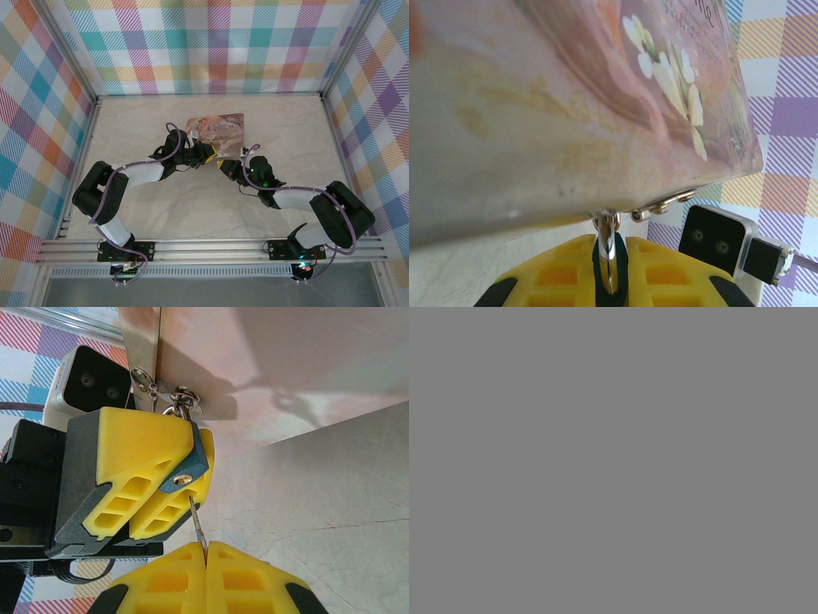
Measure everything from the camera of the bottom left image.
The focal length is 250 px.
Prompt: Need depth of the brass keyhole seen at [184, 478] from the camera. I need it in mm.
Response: Approximately 104 mm.

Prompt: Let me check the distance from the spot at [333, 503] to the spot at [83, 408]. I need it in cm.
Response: Approximately 18.3 cm.

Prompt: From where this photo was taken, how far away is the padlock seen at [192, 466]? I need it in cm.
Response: Approximately 9.7 cm.

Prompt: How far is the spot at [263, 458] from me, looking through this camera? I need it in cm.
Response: Approximately 26.4 cm.

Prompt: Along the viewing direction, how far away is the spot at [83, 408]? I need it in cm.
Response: Approximately 15.4 cm.

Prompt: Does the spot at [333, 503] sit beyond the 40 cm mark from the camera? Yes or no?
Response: No.

